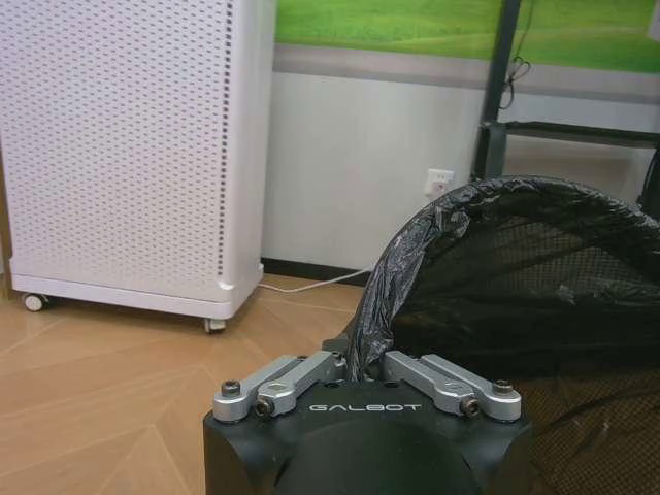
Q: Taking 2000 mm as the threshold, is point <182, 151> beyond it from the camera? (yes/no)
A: No.
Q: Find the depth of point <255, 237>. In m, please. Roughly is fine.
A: 1.11
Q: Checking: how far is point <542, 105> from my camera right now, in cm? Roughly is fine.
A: 124
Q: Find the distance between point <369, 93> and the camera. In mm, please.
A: 1284
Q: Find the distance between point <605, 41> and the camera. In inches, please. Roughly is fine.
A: 46
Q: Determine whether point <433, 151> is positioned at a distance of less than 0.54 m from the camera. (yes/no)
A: No.
